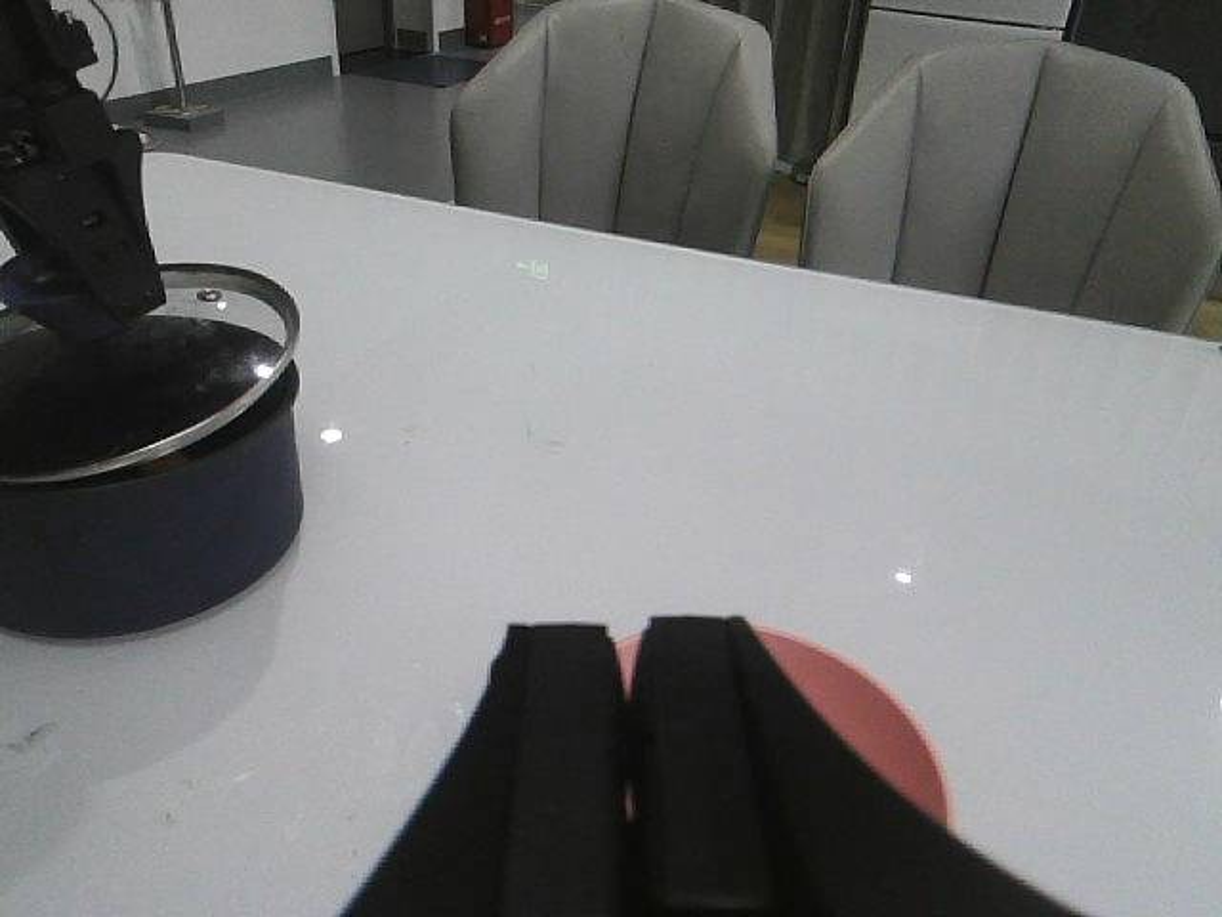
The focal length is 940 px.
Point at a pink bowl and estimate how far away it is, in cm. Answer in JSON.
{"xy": [860, 707], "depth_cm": 35.2}
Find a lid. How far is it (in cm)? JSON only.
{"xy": [111, 402], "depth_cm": 40.9}
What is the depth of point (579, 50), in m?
1.38
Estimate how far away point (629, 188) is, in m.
1.43
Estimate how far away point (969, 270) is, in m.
1.26
